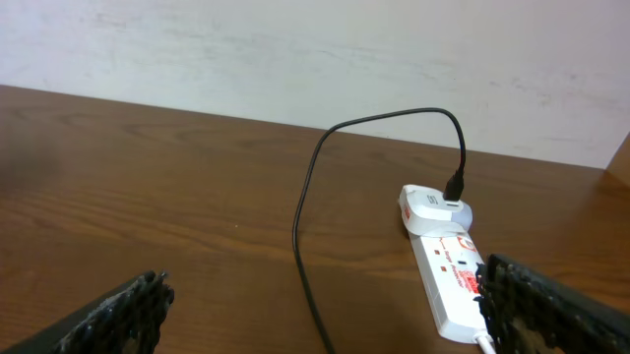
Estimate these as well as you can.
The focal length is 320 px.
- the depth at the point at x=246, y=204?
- approximately 390 millimetres
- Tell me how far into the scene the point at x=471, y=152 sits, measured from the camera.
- approximately 599 millimetres
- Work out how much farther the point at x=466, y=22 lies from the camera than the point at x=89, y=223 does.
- approximately 169 millimetres
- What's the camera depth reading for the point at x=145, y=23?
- approximately 536 millimetres
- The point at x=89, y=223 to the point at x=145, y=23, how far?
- approximately 373 millimetres
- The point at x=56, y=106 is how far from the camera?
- approximately 558 millimetres
